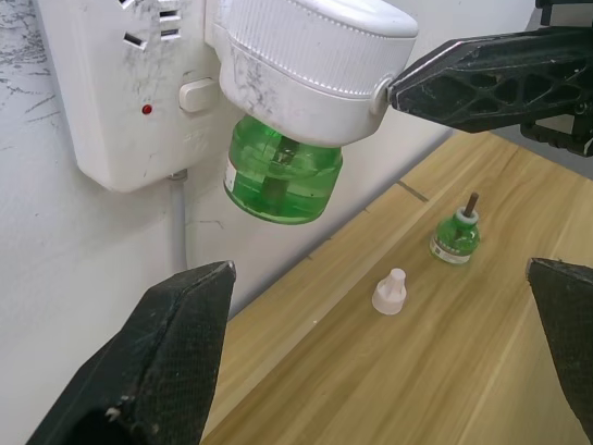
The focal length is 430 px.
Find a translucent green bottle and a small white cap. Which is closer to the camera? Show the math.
Translucent green bottle: pixel (281, 178), depth ≈ 13.8 cm
Small white cap: pixel (390, 293), depth ≈ 34.4 cm
Compare the depths: 13.8 < 34.4
Closer to the camera: translucent green bottle
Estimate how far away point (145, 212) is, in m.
0.208
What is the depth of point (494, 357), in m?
0.340
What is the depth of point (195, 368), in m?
0.076
